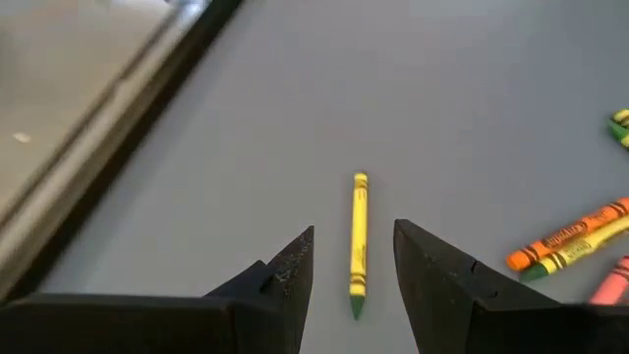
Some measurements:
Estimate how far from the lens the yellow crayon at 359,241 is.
The yellow crayon at 359,241 is at a depth of 18.9 centimeters.

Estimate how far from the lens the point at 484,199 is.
The point at 484,199 is at a depth of 20.0 centimeters.

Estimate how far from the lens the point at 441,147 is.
The point at 441,147 is at a depth of 22.2 centimeters.

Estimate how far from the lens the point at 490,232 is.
The point at 490,232 is at a depth of 18.9 centimeters.

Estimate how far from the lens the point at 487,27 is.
The point at 487,27 is at a depth of 27.5 centimeters.

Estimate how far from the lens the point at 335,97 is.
The point at 335,97 is at a depth of 25.5 centimeters.

